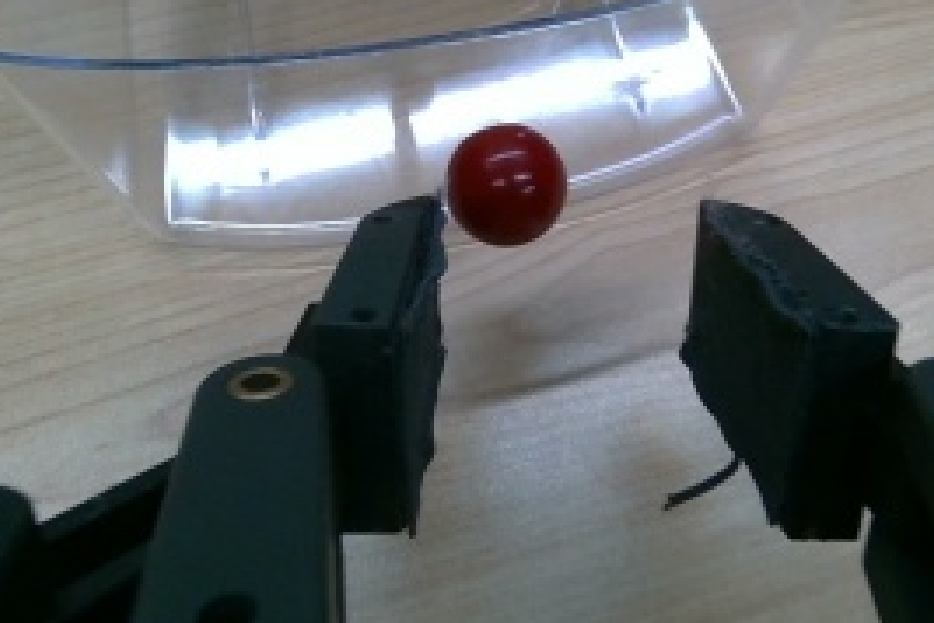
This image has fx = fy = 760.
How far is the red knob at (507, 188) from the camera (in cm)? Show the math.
Physical span ~ 1.6 cm
Opposite edges: (478, 130), (533, 240)
Span in the image = sqrt((533 - 478)**2 + (240 - 130)**2) = 123 px
Depth = focal length * physical span / span in the image = 760 * 1.6 / 123 = 9.9 cm
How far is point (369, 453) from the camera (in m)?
0.075
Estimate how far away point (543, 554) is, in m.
0.114
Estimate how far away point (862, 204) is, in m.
0.149
